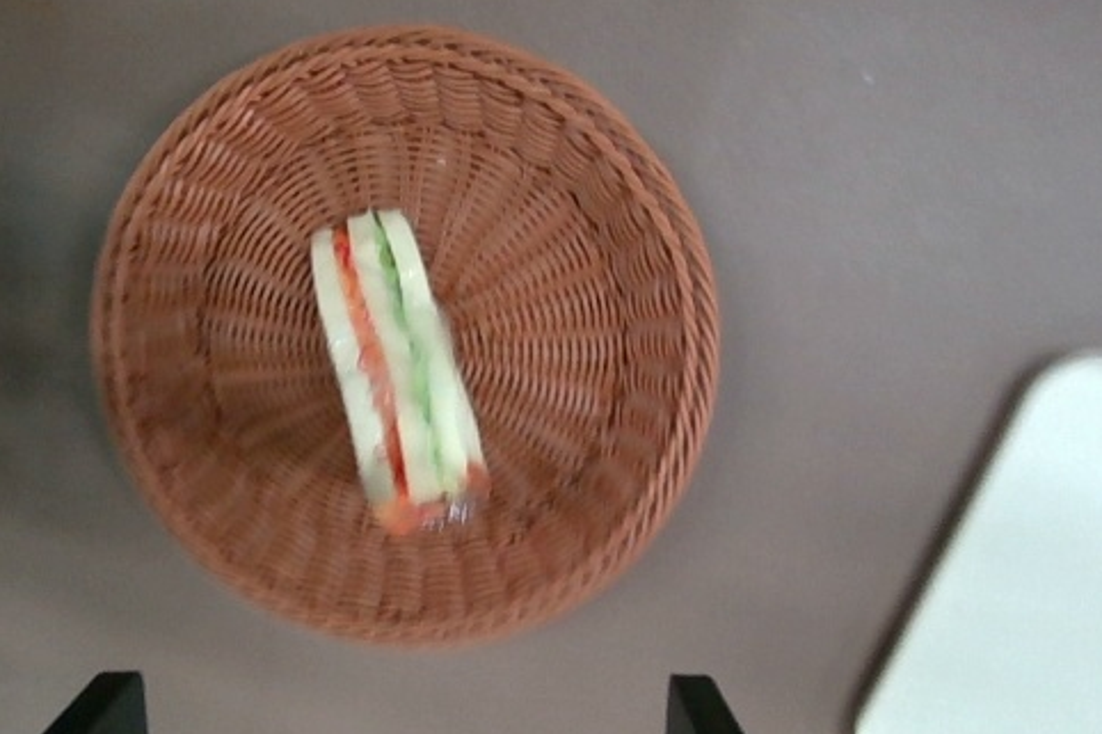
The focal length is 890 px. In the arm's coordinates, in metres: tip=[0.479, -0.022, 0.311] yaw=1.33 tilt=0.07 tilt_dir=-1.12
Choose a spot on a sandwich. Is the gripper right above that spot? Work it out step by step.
Sandwich: pixel (396, 373)
Where the gripper would land: (475, 417)
Error right in the image ≈ -0.033 m
Error up in the image ≈ 0.019 m
Image right, in the arm's axes = (cos(yaw), sin(yaw)) = (cos(1.33), sin(1.33)) = (0.238, 0.971)
Image up, in the arm's axes = (-sin(yaw), cos(yaw)) = (-0.971, 0.238)
Move = error right × image right + error up × image up = -0.033 × (0.238, 0.971) + 0.019 × (-0.971, 0.238) = (-0.026, -0.028) m
Target = tip + move = (0.479, -0.022) + (-0.026, -0.028) = (0.453, -0.050) m
Distance to move = √((-0.026)² + (-0.028)²) = 0.038 m
Lined up (within 0.02 m)? 0.038 ≥ 0.02, so no
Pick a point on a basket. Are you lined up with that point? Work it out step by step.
Basket: pixel (600, 280)
Where the gripper would land: (475, 417)
Error right in the image ≈ 0.059 m
Error up in the image ≈ 0.052 m
Image right, in the arm's axes = (cos(yaw), sin(yaw)) = (cos(1.33), sin(1.33)) = (0.238, 0.971)
Image up, in the arm's axes = (-sin(yaw), cos(yaw)) = (-0.971, 0.238)
Move = error right × image right + error up × image up = 0.059 × (0.238, 0.971) + 0.052 × (-0.971, 0.238) = (-0.036, 0.070) m
Target = tip + move = (0.479, -0.022) + (-0.036, 0.070) = (0.443, 0.048) m
Distance to move = √((-0.036)² + 0.070²) = 0.079 m
Lined up (within 0.02 m)? 0.079 ≥ 0.02, so no
